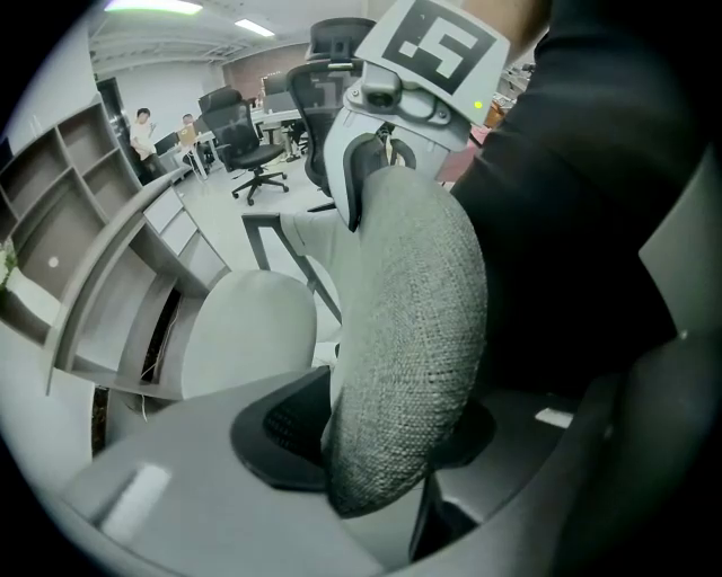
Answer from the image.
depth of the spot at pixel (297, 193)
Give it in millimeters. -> 1673
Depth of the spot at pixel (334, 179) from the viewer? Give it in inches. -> 5.5
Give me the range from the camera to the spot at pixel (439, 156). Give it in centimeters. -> 11.6
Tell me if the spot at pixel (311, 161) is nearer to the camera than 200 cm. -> Yep.
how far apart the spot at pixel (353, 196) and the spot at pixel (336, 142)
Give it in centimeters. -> 5.0
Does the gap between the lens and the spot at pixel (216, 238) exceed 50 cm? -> Yep.
